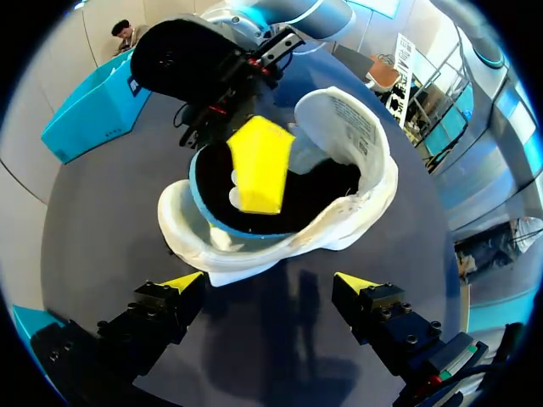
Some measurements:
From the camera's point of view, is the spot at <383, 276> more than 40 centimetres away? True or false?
false
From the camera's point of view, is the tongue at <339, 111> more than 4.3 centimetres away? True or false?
true
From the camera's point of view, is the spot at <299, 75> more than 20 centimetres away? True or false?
true
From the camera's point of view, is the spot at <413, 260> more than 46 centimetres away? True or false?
false
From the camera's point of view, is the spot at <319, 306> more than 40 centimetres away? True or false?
false
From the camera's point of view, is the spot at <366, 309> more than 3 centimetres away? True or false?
true
